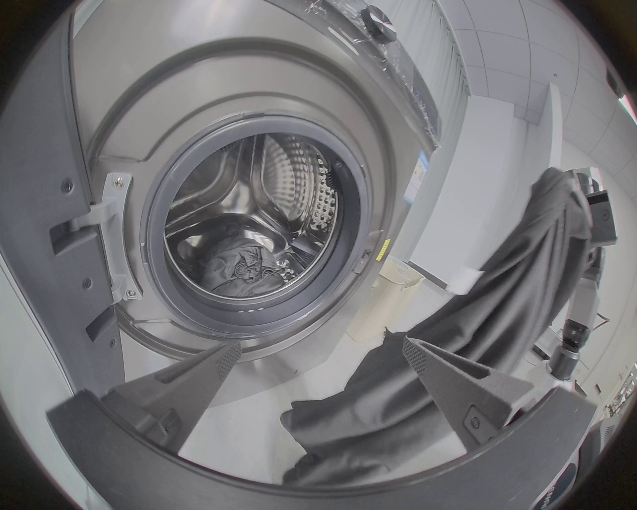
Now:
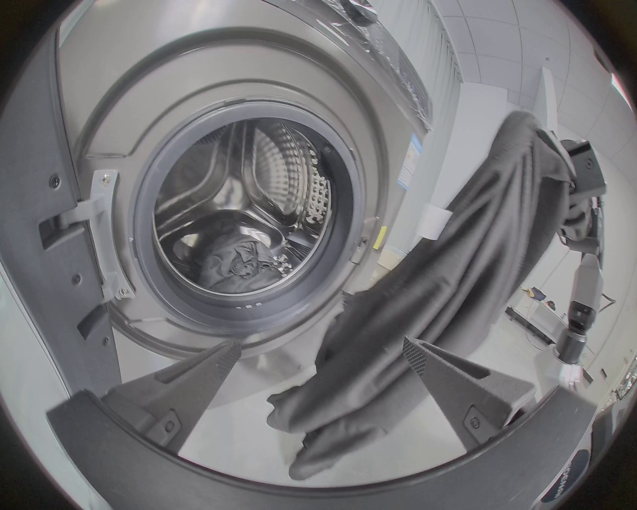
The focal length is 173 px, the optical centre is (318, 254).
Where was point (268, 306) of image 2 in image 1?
[270, 312]
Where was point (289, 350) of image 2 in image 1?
[286, 355]
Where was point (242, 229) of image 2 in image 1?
[246, 233]
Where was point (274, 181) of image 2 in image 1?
[280, 186]
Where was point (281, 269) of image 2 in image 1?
[283, 275]
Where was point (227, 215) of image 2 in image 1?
[233, 218]
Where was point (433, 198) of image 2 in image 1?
[435, 210]
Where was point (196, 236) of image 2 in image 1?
[200, 237]
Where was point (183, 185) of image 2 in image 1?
[191, 186]
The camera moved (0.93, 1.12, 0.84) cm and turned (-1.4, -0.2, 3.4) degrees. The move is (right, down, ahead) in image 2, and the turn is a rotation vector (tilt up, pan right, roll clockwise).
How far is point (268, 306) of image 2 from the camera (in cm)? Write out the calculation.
Match in image 1: (270, 312)
Lens distortion: small
With the camera's turn undone = (270, 312) rotated by (1.4, 0.2, -3.4) degrees = (274, 310)
Shift in x = 274 - 268 = 6 px, too small to triangulate
Estimated depth ~ 32.0 cm
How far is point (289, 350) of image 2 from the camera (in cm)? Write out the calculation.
Match in image 1: (286, 355)
Lens distortion: too large to triangulate
Estimated depth ~ 38.2 cm
